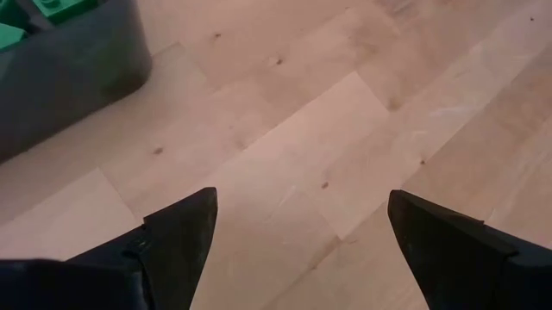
Prompt: The green block seen at column 56, row 12, left or right of the fingertips, and how much? No need to be exact.
Response: Left: 15cm

Prompt: Would the hand remain short of the green block seen at column 56, row 12 following a 4.4cm forward move along its axis? (Y/N)
Response: Y

Prompt: how much up/down does the arm need to go, in the gripper's own frame, to face the green block seen at column 56, row 12 straight on
No need to be exact.
Response: Up: 8cm

